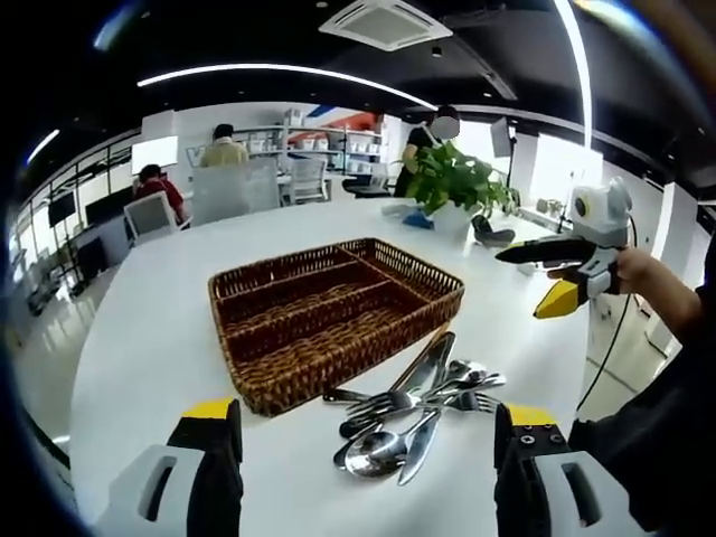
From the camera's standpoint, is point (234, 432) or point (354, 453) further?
point (354, 453)

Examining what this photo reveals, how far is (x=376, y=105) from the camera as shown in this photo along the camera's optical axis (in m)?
3.890

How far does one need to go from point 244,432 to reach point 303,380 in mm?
86

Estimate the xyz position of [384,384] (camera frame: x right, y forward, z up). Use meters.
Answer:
(0.015, 0.253, -0.108)

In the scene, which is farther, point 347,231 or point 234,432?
point 347,231

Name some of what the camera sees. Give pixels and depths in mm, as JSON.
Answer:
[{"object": "wicker tray", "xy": [336, 324], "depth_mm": 322}]

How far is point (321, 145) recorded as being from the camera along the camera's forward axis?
389.3 cm

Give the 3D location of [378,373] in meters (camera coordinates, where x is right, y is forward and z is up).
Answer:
(0.009, 0.267, -0.099)

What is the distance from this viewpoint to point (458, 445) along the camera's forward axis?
0.185 meters

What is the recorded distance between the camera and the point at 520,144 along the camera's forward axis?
328.1 cm

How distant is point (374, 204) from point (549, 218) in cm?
265.2

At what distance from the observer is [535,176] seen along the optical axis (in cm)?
328.6

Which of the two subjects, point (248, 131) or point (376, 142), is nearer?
point (248, 131)

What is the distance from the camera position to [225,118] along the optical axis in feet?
9.355

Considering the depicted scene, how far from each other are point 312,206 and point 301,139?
12.350ft

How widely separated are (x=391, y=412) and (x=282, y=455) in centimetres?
11.3

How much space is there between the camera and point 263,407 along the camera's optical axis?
0.621 ft

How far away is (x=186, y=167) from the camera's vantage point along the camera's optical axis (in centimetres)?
285.9
